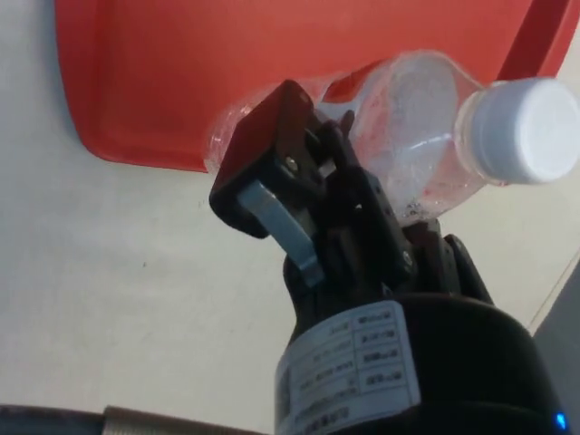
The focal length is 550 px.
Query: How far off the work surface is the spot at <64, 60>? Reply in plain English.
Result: It's 1.1 inches up.
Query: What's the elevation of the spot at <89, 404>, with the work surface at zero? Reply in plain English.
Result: Its height is 0.0 inches.
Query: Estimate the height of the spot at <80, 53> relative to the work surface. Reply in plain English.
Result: Its height is 1.1 inches.
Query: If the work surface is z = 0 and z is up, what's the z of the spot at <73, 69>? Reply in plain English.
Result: Its height is 1.0 inches.
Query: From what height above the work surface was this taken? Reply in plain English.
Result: The camera is at 15.4 inches.
